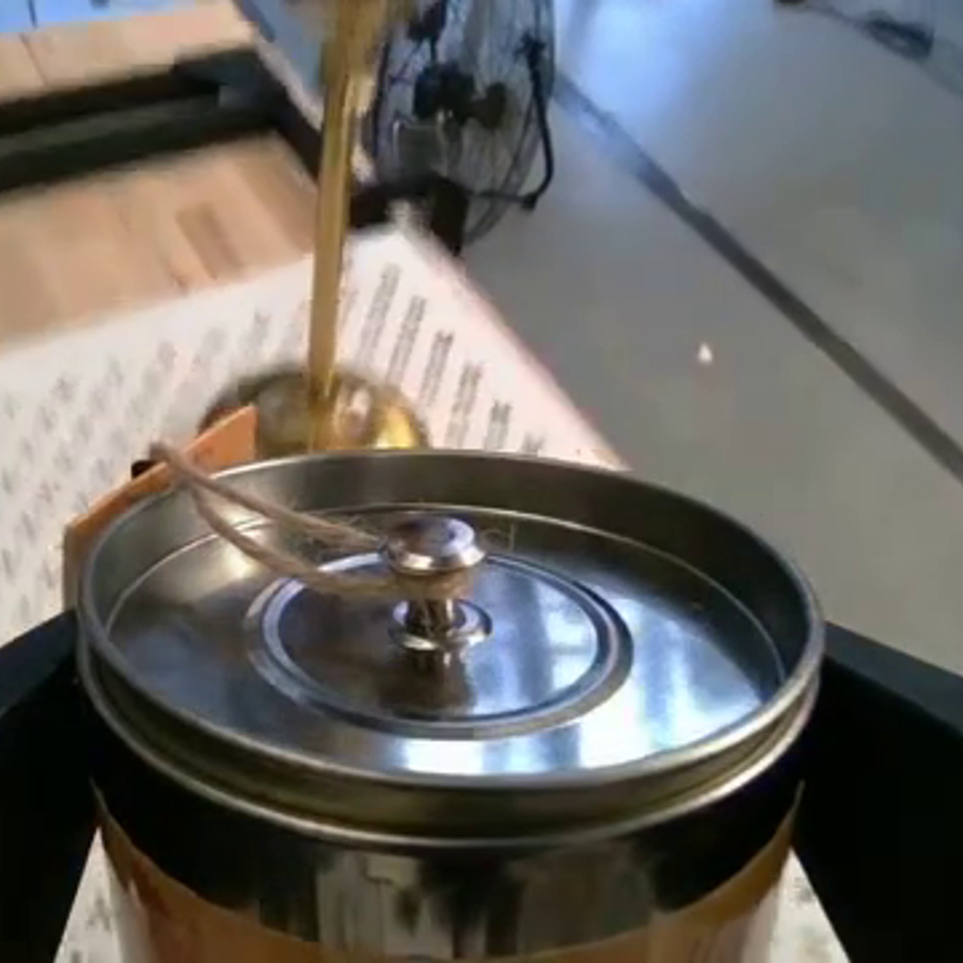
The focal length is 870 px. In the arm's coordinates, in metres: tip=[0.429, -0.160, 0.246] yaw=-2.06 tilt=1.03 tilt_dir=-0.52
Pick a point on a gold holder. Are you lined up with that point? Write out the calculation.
Gold holder: pixel (330, 410)
Where the gripper would land if lowered vertically: (445, 627)
Offset right in the picture ≈ -0.015 m
Offset up in the picture ≈ 0.101 m
Picture right, in the arm's axes = (cos(yaw), sin(yaw)) = (cos(-2.06), sin(-2.06)) = (-0.470, -0.883)
Picture up, in the arm's axes = (-sin(yaw), cos(yaw)) = (0.883, -0.470)
Move = offset right * picture right + offset up * picture up = -0.015 * (-0.470, -0.883) + 0.101 * (0.883, -0.470) = (0.096, -0.034) m
Goal = tip + move = (0.429, -0.160) + (0.096, -0.034) = (0.525, -0.194) m
Length of the move = sqrt(0.096^2 + (-0.034)^2) = 0.102 m
Lined up (within 0.02 m)? 0.102 >= 0.02, so no
